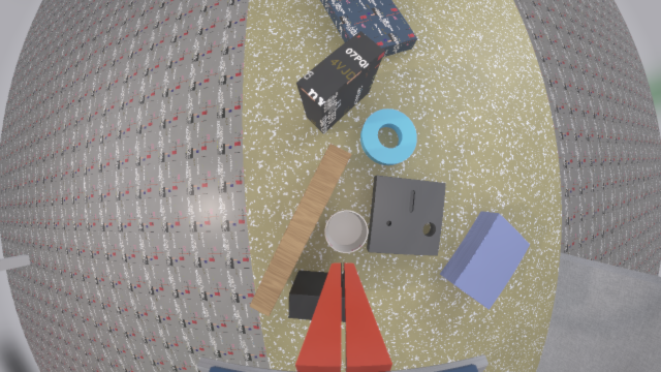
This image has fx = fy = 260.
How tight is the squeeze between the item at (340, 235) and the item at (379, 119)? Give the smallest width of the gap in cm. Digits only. 6.8
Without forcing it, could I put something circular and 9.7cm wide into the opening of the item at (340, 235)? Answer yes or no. no
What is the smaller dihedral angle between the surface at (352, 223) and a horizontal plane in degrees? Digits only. 1
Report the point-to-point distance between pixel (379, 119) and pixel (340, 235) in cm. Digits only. 15.5
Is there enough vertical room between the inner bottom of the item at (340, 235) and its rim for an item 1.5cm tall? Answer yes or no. yes
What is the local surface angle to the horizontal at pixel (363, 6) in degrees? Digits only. 0
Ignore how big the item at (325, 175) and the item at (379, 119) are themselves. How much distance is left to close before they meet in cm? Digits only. 3.0
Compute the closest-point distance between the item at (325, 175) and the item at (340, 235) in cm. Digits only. 1.1
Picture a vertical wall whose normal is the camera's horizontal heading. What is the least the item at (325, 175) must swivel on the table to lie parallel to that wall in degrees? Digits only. 63
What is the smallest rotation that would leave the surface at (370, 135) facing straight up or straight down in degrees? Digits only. 0
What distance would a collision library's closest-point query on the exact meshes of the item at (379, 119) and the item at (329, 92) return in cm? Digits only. 2.6
